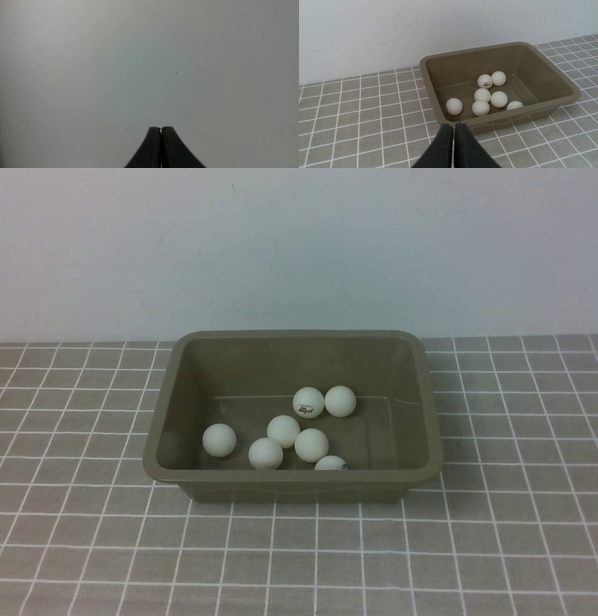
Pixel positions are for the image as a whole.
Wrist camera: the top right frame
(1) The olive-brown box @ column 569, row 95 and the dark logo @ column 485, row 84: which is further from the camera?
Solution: dark logo
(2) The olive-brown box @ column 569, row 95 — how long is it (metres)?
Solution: 0.299
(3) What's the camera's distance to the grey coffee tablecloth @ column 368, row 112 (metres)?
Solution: 0.496
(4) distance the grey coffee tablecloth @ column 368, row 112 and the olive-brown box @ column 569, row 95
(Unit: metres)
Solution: 0.433
